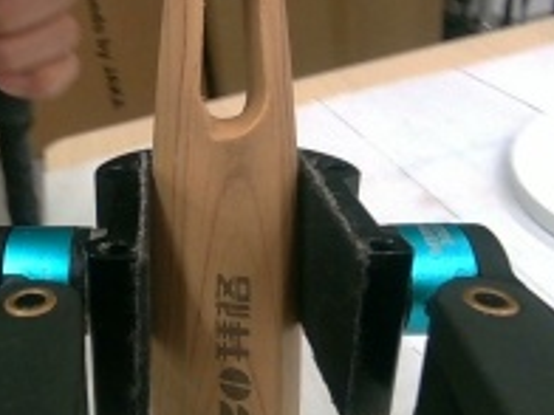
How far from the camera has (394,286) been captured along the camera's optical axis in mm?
74

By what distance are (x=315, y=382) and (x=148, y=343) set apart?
0.761 ft

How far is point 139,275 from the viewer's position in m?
0.07

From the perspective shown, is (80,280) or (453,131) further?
(453,131)

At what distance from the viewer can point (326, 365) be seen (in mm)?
85

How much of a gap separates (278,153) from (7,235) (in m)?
0.04

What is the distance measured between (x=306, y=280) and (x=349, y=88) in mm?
526

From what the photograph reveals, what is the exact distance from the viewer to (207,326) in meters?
0.09

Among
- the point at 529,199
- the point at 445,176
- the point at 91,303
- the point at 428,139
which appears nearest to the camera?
the point at 91,303

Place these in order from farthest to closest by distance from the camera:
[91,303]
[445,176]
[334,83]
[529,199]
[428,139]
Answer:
[334,83], [428,139], [445,176], [529,199], [91,303]

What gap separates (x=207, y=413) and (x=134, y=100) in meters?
1.96

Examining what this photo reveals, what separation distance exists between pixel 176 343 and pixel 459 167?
382mm

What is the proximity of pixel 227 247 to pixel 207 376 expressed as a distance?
0.02m

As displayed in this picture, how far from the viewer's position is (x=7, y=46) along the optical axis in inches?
8.71

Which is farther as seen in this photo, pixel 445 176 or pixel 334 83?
pixel 334 83

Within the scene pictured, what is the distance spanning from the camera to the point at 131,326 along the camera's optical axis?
2.76 inches

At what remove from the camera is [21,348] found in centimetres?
5.7

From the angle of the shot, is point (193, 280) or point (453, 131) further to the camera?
point (453, 131)

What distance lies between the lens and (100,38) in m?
1.79

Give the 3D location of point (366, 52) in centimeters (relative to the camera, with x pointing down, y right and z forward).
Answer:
(-50.6, 27.8, 206.4)

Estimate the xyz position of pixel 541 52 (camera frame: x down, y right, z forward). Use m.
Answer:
(-0.142, 0.234, 0.606)

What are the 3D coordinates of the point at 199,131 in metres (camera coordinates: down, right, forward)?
(-0.010, -0.010, 0.077)

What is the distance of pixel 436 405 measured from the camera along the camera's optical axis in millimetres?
75
